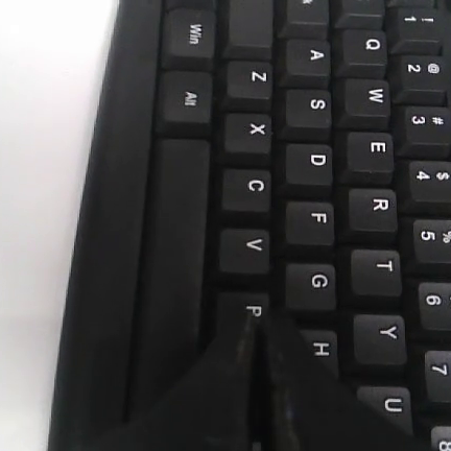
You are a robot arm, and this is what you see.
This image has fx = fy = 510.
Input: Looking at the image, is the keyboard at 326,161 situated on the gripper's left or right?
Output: Right
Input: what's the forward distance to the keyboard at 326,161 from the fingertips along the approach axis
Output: 5.6 centimeters
